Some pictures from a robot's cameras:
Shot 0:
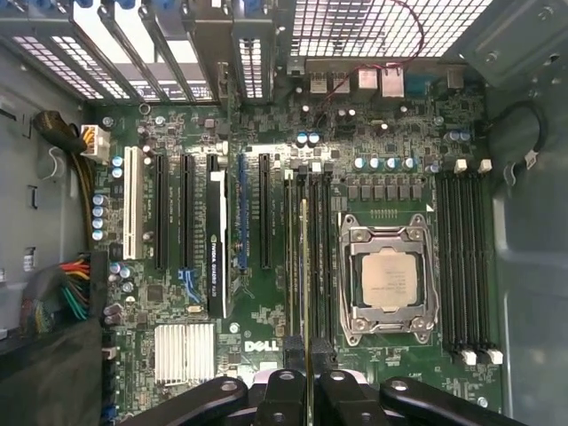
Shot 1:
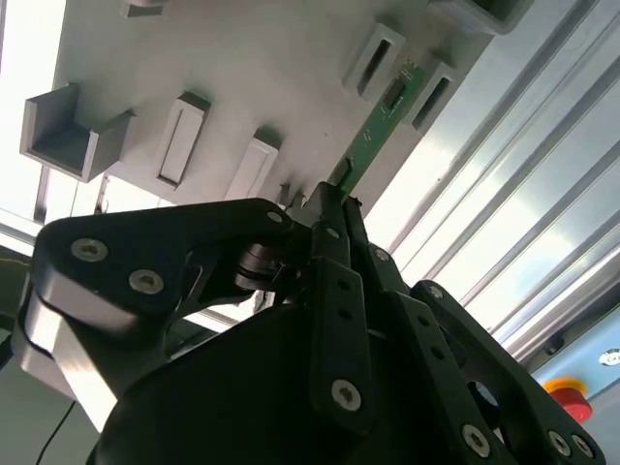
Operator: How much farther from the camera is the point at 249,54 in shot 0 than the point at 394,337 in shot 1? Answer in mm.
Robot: 116 mm.
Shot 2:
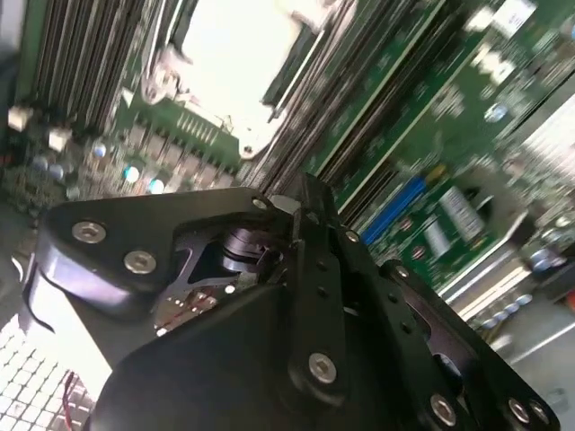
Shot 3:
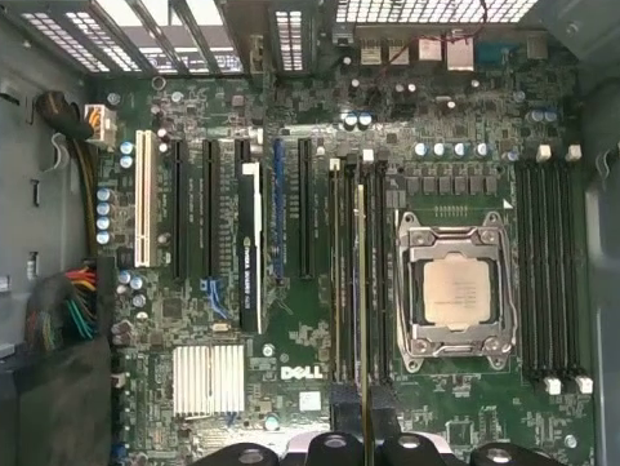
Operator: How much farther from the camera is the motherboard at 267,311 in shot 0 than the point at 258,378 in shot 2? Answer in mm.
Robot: 211 mm.
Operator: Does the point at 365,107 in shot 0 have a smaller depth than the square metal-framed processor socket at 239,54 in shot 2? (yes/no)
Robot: No.
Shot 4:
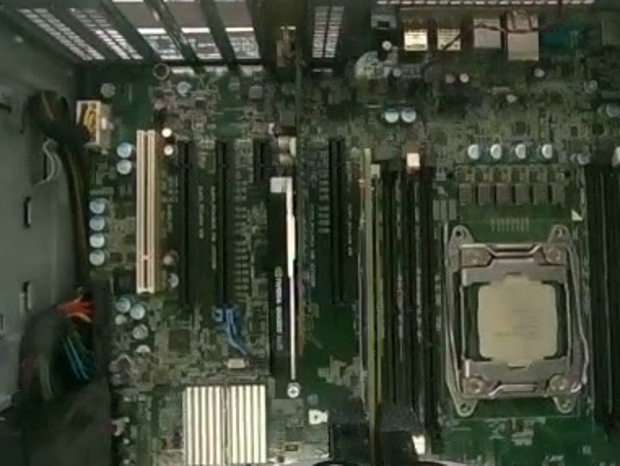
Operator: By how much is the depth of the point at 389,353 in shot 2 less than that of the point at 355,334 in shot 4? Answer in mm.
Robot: 278 mm.
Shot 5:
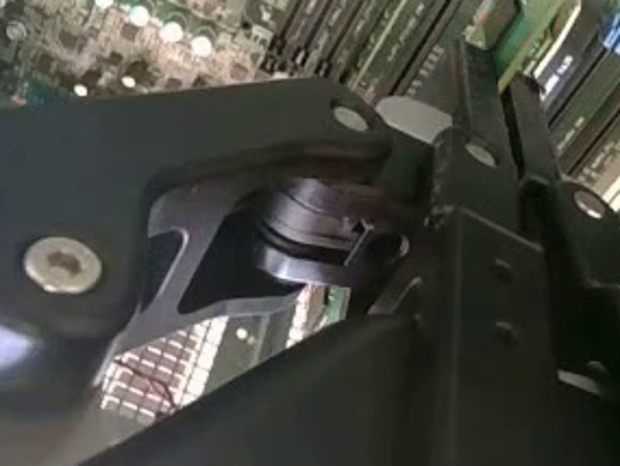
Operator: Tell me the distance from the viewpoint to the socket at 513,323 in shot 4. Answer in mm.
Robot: Approx. 349 mm.
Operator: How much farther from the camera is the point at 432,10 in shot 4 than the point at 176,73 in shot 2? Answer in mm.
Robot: 155 mm.
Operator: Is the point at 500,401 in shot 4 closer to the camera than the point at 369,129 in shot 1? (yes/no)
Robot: No.
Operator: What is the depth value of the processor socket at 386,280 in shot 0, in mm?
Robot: Approx. 273 mm.
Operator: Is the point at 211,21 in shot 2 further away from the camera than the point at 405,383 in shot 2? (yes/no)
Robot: Yes.
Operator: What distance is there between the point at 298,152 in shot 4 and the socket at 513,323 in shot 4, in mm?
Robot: Approx. 148 mm.
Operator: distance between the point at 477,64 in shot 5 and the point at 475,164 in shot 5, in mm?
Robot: Approx. 37 mm.
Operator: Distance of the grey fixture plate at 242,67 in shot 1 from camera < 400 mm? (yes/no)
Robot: Yes.
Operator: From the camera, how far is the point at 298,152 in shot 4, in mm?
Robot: Approx. 351 mm.
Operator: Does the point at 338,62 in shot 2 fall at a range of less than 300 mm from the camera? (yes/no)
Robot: Yes.
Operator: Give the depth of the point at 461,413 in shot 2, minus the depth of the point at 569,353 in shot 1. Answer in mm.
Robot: -220 mm.
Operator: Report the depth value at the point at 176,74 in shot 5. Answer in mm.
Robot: Approx. 362 mm.
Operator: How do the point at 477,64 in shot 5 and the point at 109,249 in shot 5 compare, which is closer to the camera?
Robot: The point at 109,249 in shot 5.
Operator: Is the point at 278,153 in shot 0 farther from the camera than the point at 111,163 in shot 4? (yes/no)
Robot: No.
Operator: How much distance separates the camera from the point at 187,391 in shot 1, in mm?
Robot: Approx. 61 mm.
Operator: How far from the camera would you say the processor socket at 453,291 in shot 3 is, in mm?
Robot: Approx. 325 mm.
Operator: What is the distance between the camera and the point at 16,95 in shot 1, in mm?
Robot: Approx. 235 mm.
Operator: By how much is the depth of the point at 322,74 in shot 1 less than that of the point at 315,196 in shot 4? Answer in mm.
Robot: 141 mm.
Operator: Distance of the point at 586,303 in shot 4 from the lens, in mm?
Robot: Approx. 357 mm.
